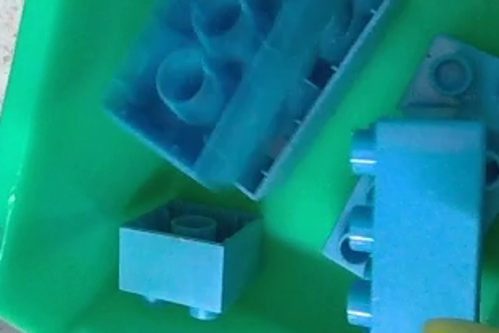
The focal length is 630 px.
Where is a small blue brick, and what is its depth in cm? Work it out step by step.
Position in the image: (420, 237)
Edge pixels: (372, 277), (478, 281)
Apparent size = sqrt((478 - 372)**2 + (281 - 277)**2) = 106 px
Physical size ~ 1.9 cm
Distance from the camera = focal length * physical size / apparent size = 630 * 1.9 / 106 = 11.3 cm
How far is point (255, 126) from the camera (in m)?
0.147
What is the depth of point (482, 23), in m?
0.160
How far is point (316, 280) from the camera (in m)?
0.186
